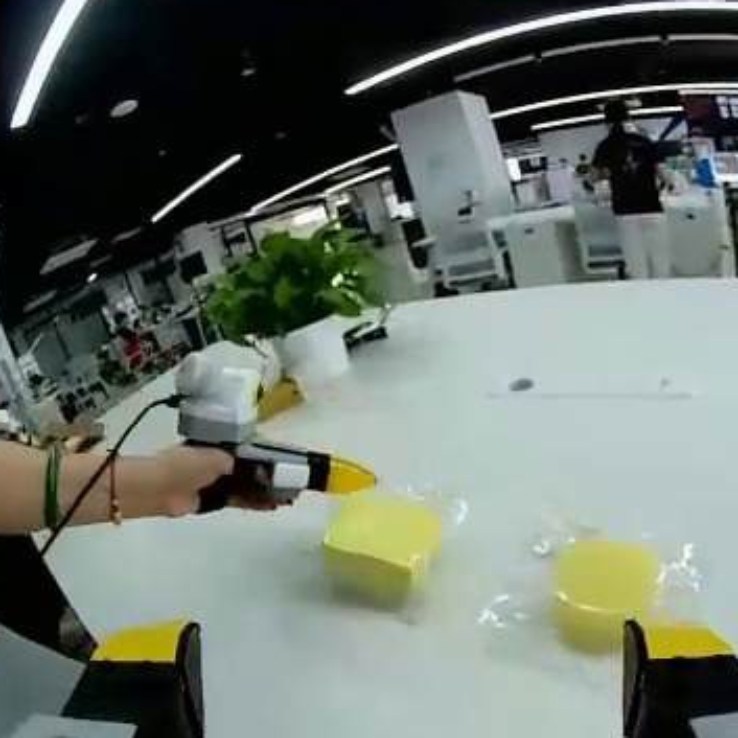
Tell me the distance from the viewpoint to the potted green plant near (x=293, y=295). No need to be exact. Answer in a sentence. Seen from the camera, the potted green plant near (x=293, y=295) lies at a depth of 74 cm.
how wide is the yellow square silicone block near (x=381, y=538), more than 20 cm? no
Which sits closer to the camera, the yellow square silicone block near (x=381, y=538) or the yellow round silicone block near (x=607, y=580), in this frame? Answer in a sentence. Of the yellow square silicone block near (x=381, y=538) and the yellow round silicone block near (x=607, y=580), the one in front from the camera's view is the yellow round silicone block.
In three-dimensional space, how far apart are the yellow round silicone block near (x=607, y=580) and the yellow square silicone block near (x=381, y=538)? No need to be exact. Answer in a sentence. Between the yellow round silicone block near (x=607, y=580) and the yellow square silicone block near (x=381, y=538), the distance is 19 cm.
